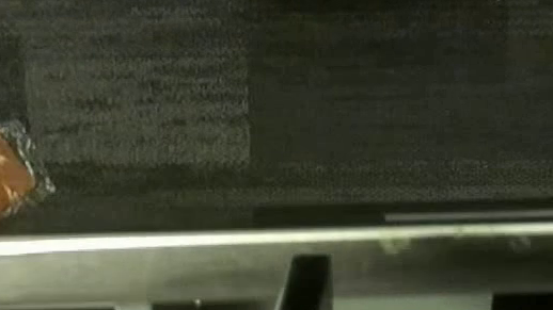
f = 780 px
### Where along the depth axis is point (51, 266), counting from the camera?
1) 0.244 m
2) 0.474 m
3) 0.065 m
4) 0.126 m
1

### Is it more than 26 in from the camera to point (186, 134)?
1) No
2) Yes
2

